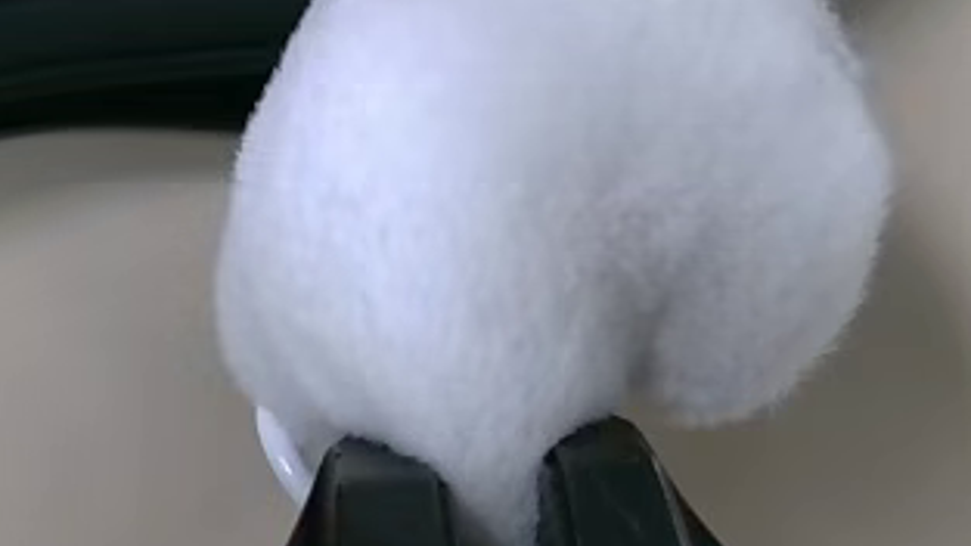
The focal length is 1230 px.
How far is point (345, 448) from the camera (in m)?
0.080
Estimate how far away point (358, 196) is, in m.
0.079
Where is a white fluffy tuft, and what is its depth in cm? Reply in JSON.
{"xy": [563, 175], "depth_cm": 7.8}
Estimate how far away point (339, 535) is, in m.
0.071
